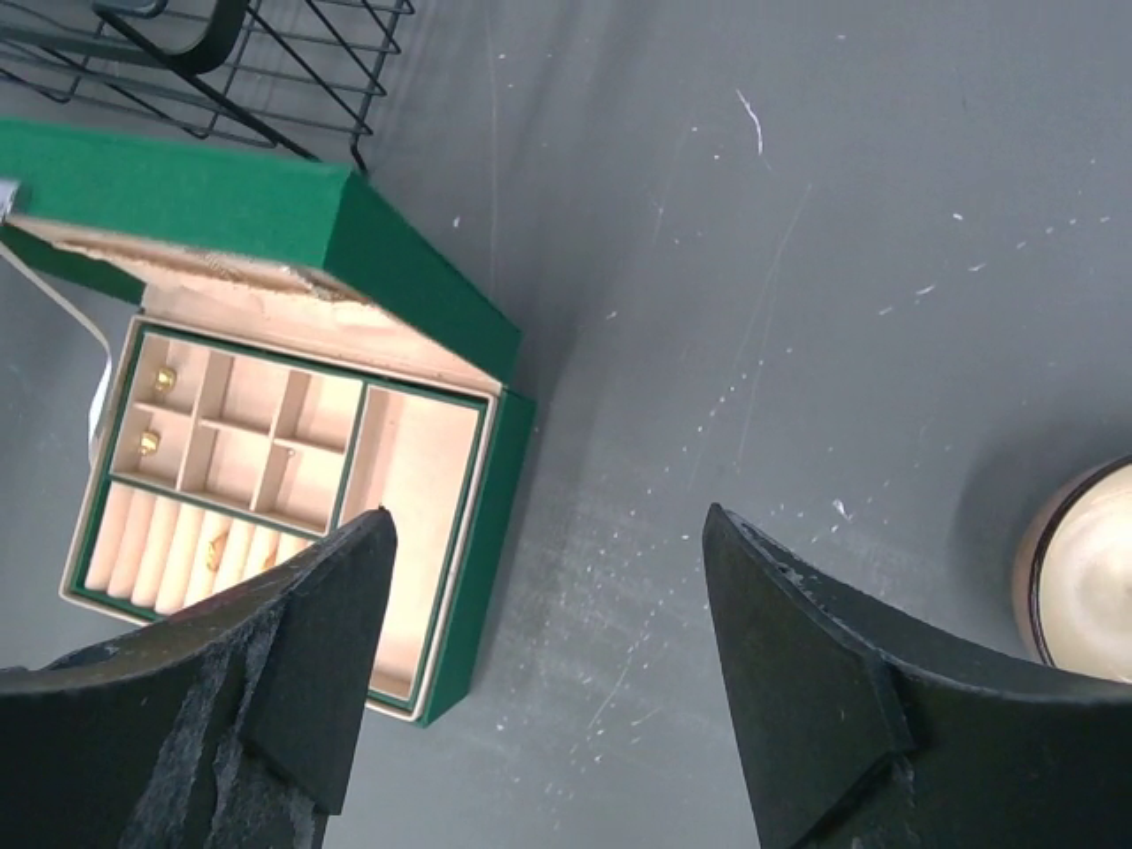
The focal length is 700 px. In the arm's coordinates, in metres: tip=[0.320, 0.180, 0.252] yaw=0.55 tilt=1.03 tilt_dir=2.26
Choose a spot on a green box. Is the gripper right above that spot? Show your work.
Green box: at (315, 370)
Spot straight below the gripper: (646, 530)
Offset right in the picture: about -0.167 m
Offset up in the picture: about 0.081 m
Picture right, in the arm's axes = (cos(yaw), sin(yaw)) = (cos(0.55), sin(0.55)) = (0.853, 0.523)
Picture up, in the arm's axes = (-sin(yaw), cos(yaw)) = (-0.523, 0.853)
Move = offset right * picture right + offset up * picture up = -0.167 * (0.853, 0.523) + 0.081 * (-0.523, 0.853) = (-0.185, -0.018) m
New position = tip + move = (0.320, 0.180) + (-0.185, -0.018) = (0.135, 0.162) m
Distance to move = sqrt((-0.185)^2 + (-0.018)^2) = 0.186 m
Lined up (within 0.02 m)? 0.186 >= 0.02, so no
